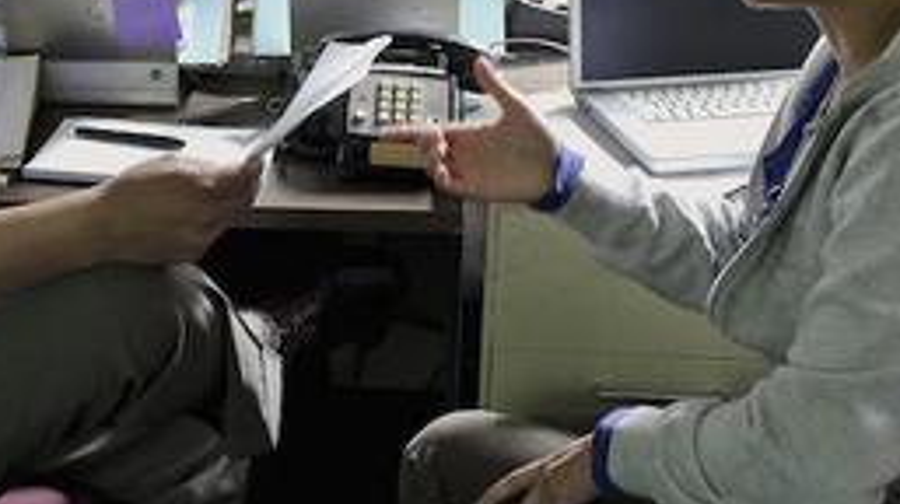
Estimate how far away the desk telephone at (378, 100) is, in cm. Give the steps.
Opposite edges: (298, 76), (474, 76)
Real span parallel to the image plane ≈ 19.3 cm
Apparent span = 474 - 298 = 176 px
Focal length ≈ 1880 px
Distance = focal length * real span / apparent span = 1880 * 19.3 / 176 = 206.2 cm
